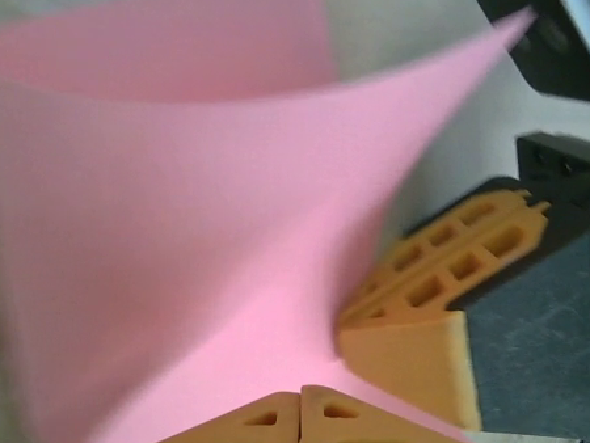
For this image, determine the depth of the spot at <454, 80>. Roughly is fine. I'd say 18 cm.
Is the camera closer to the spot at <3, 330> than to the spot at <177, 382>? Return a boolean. True
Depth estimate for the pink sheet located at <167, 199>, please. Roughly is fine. It's roughly 10 cm from the lens.
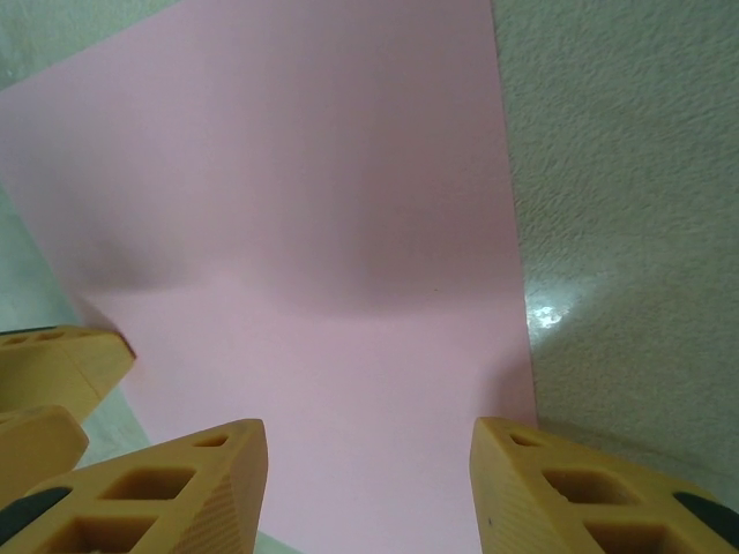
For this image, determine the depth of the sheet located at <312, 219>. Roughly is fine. I'd say 10 cm.
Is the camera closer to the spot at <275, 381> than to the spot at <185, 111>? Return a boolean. False
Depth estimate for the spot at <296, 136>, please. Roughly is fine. It's roughly 9 cm from the lens.
